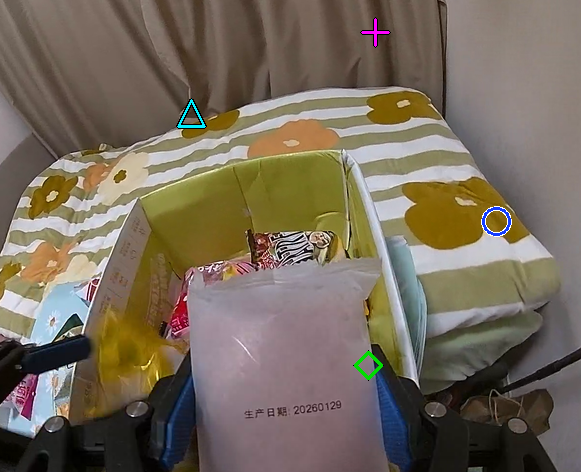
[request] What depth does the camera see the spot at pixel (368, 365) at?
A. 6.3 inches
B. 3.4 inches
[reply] B
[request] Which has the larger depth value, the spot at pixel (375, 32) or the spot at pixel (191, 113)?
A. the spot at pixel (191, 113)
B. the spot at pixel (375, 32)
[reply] A
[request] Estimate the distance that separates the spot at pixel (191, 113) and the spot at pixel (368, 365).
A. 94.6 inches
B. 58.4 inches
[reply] B
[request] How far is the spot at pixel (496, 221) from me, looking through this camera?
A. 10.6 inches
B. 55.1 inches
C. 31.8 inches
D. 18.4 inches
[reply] D
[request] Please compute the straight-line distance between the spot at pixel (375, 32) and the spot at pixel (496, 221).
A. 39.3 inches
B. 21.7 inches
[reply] A
